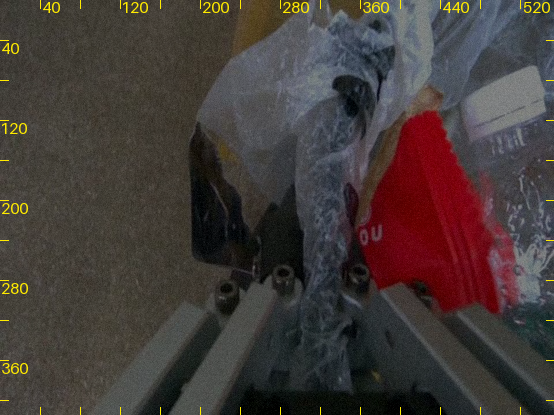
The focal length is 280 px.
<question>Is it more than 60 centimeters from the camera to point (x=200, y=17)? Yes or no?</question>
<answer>no</answer>
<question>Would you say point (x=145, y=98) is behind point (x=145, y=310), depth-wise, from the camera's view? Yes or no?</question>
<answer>yes</answer>
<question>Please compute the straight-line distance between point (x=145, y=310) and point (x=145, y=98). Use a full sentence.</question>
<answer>From point (x=145, y=310) to point (x=145, y=98) it is 20.1 centimeters.</answer>
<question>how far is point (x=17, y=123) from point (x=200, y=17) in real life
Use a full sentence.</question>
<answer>The estimated distance from point (x=17, y=123) to point (x=200, y=17) is 25.0 centimeters.</answer>
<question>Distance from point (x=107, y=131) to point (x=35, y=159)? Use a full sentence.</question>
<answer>The real-world distance between point (x=35, y=159) and point (x=107, y=131) is approximately 7.5 centimeters.</answer>
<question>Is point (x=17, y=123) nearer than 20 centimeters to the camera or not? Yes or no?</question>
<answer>no</answer>
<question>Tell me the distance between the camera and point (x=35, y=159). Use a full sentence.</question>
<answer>By my estimate, point (x=35, y=159) is 30.7 centimeters from the camera.</answer>
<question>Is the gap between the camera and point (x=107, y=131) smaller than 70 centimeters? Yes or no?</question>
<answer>yes</answer>
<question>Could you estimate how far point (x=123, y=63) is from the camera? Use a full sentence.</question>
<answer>The range from the camera to point (x=123, y=63) is 36.3 centimeters.</answer>
